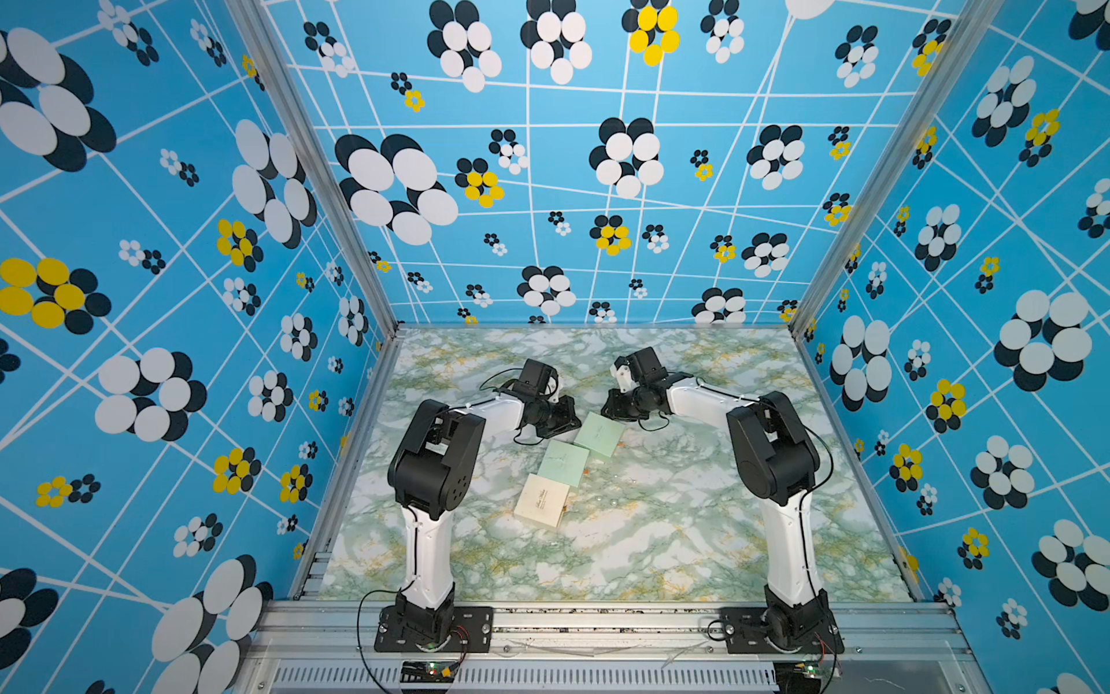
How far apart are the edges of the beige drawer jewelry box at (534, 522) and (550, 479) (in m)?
0.09
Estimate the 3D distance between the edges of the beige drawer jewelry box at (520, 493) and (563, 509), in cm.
9.4
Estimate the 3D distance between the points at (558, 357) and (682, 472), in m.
0.44
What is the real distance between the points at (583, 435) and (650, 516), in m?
0.22
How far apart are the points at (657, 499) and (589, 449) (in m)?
0.18
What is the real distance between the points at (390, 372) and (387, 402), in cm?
10.7
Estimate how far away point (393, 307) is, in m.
1.22
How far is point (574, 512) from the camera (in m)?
0.89
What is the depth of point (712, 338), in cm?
120.5
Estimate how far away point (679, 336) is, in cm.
120.6
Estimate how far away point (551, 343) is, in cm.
119.1
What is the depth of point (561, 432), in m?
0.93
